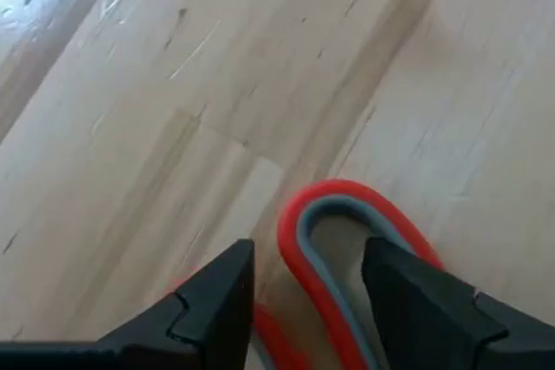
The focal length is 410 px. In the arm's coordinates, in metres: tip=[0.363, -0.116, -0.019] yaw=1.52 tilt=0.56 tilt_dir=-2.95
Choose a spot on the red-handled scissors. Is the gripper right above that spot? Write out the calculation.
Red-handled scissors: pixel (344, 232)
Where the gripper would land: (318, 260)
Error right in the image ≈ 0.008 m
Error up in the image ≈ 0.007 m
Image right, in the arm's axes = (cos(yaw), sin(yaw)) = (cos(1.52), sin(1.52)) = (0.051, 0.999)
Image up, in the arm's axes = (-sin(yaw), cos(yaw)) = (-0.999, 0.051)
Move = error right × image right + error up × image up = 0.008 × (0.051, 0.999) + 0.007 × (-0.999, 0.051) = (-0.007, 0.008) m
Goal = tip + move = (0.363, -0.116) + (-0.007, 0.008) = (0.356, -0.108) m
Length of the move = √((-0.007)² + 0.008²) = 0.011 m
Lined up (within 0.02 m)? 0.011 < 0.02, so yes
